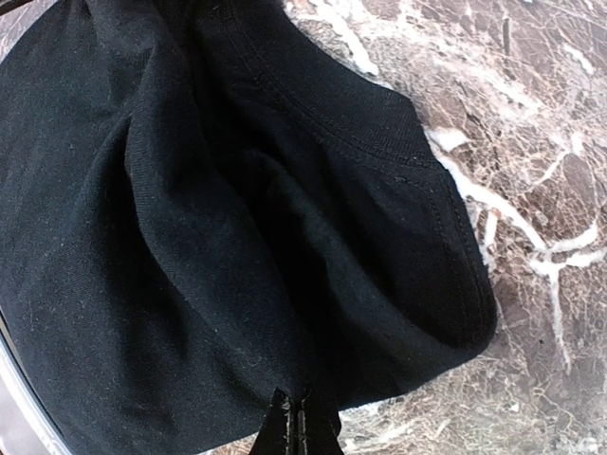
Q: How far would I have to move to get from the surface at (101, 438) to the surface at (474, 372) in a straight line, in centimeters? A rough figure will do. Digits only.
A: 18
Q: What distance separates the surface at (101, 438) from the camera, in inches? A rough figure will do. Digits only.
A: 5
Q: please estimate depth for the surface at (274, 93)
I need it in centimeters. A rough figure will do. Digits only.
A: 11
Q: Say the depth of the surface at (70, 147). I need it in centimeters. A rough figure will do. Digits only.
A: 13
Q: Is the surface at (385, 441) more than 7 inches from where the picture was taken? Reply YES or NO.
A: NO
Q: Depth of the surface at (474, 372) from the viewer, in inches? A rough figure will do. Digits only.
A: 4
